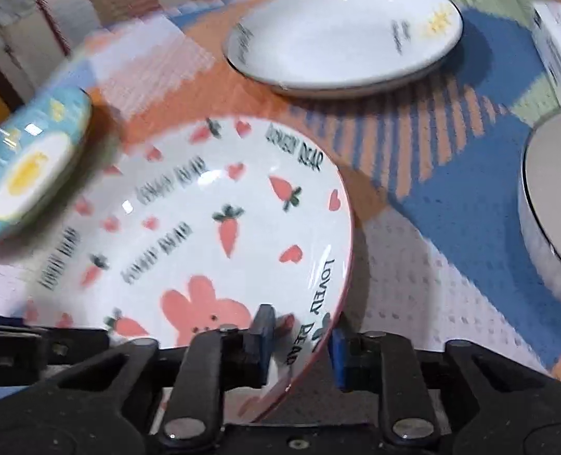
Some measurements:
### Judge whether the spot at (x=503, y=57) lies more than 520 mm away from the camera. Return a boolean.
false

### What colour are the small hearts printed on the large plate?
The hearts are a pinkish red.

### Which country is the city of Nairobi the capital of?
Nairobi is the capital of Kenya.

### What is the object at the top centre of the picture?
It is a white plate with a dark rim.

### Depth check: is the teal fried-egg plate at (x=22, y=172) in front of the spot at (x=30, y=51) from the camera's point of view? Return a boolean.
true

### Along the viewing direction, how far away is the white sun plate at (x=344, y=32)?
320 mm

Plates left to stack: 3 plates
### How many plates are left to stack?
There are 3 plates left to stack.

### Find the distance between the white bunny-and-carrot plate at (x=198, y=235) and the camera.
214 mm

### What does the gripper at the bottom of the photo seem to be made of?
It seems to be made of black plastic or metal parts.

